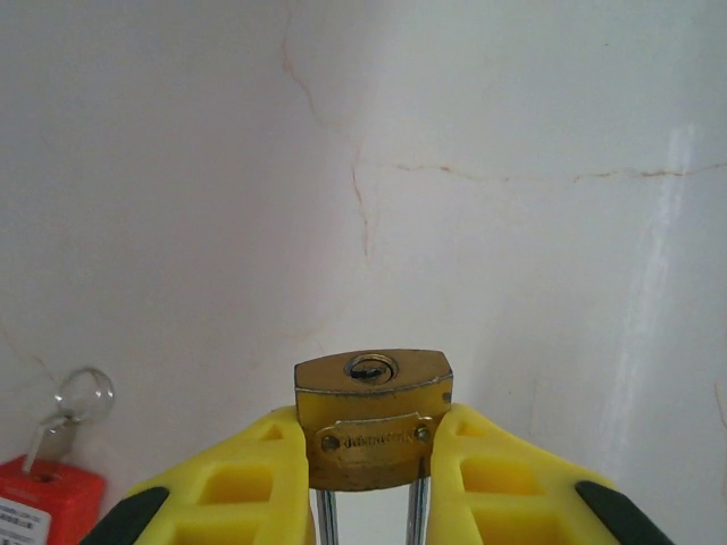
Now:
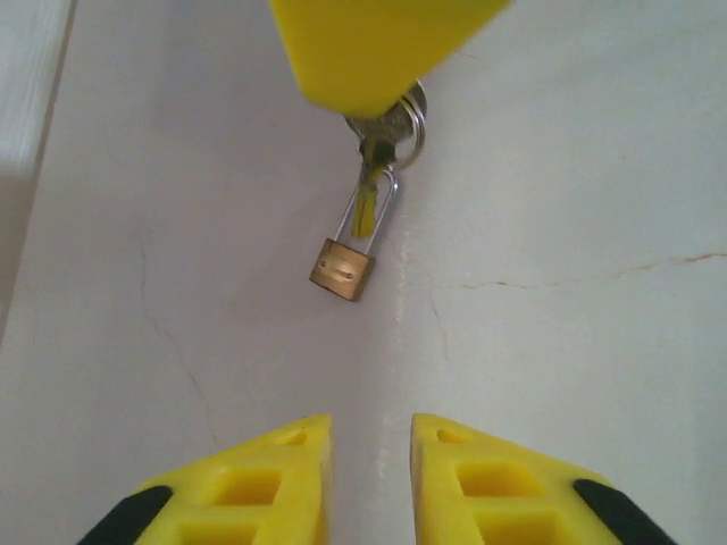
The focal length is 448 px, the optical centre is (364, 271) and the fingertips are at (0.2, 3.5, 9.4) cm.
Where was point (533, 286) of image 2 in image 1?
[482, 179]
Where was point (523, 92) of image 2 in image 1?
out of view
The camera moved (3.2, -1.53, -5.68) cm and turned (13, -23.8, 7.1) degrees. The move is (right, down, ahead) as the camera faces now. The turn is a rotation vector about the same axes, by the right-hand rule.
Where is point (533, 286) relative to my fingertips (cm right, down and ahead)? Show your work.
In image 1: (482, 179)
Lens distortion: small
With the camera's turn undone = (482, 179) rotated by (-13, 23.8, -7.1) degrees = (704, 245)
Shift in x = 704 - 533 = 171 px
Pixels from centre = 704 - 364 = 340 px
Depth = (focal length × move right - pixels from centre × move ahead) / shift = (448 × 3.2 - 340 × (-5.68)) / 171 = (1433.6 - (-1931.2)) / 171 = 3364.8 / 171 = 19.7 cm
Right of the camera = (x - centre x) × depth / focal length = (533 - 364) × 19.7 / 448 = 7.4 cm
Down from the camera = (y - centre y) × depth / focal length = (286 - 271) × 19.7 / 448 = 0.7 cm
Offset = (right, down, depth) - fingertips = (7.4, 0.7, 19.7) - (0.2, 3.5, 9.4) = (7.2, -2.8, 10.3) cm
Between the fingers? no
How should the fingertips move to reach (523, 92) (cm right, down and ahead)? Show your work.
In image 1: out of view, so can't triangulate
Estimated depth ≈ 21.7 cm
Right of the camera ≈ 7.8 cm
Down from the camera ≈ -8.8 cm
Offset = (right, down, depth) - fingertips = (7.8, -8.8, 21.7) - (0.2, 3.5, 9.4) = (7.6, -12.3, 12.3) cm
Between the fingers? no
